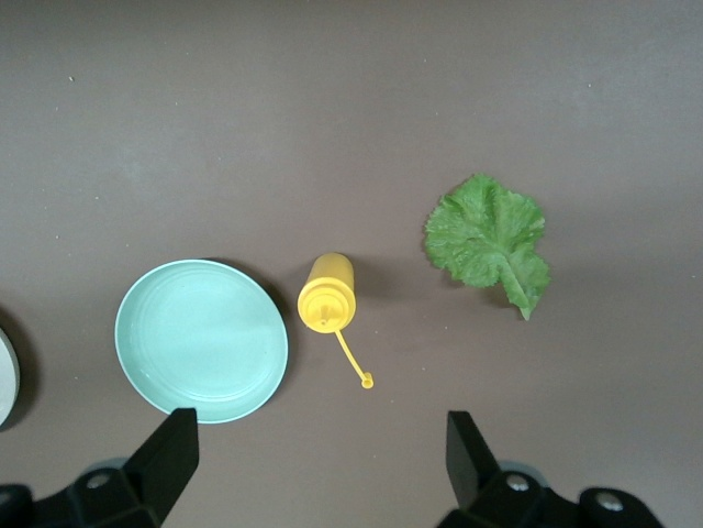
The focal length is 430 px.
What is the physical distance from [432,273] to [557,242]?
142 mm

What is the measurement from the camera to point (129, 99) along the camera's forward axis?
0.451m

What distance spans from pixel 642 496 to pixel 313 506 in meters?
0.418

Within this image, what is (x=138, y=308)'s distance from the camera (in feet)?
1.585

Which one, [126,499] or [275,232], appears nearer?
[126,499]

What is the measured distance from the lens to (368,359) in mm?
506

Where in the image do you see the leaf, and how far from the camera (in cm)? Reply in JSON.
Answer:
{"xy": [490, 242], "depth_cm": 46.1}

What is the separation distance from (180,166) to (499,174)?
1.137ft

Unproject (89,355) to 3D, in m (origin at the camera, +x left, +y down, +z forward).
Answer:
(0.324, 0.110, 0.515)

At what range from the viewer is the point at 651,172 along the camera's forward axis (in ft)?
1.476

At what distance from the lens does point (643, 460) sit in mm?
522

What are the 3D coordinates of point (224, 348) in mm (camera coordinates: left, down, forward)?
(153, 97, 501)

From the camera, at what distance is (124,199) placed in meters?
0.473

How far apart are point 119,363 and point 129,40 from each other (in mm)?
367

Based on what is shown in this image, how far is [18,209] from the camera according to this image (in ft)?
1.573

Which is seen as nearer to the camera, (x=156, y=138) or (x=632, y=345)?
(x=156, y=138)

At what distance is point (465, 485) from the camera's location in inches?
4.85

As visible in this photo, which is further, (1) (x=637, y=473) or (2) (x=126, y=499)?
(1) (x=637, y=473)
